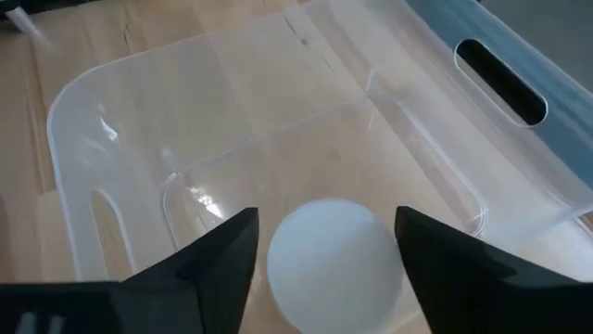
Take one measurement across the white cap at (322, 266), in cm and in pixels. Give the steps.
Physical size ≈ 4.2 cm
Endpoints: (267, 266), (402, 266)
Size in the image = 402 − 267 = 135 px
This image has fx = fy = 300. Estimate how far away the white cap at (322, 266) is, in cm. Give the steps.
Distance = focal length × physical size ÷ size in the image = 300 × 4.2 ÷ 135 = 9.3 cm
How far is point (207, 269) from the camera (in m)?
0.063
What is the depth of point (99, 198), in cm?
16.8
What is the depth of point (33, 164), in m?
0.175
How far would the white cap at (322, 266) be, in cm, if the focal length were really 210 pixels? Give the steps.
Distance = focal length × physical size ÷ size in the image = 210 × 4.2 ÷ 135 = 6.5 cm
